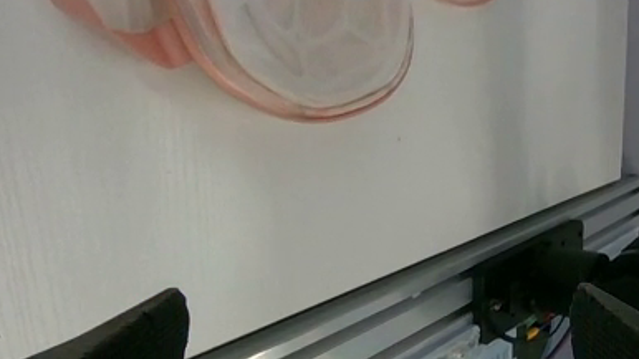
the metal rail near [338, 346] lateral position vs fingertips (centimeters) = 2.5 to the left
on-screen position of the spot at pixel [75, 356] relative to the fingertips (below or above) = below
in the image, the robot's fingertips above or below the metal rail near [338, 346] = above
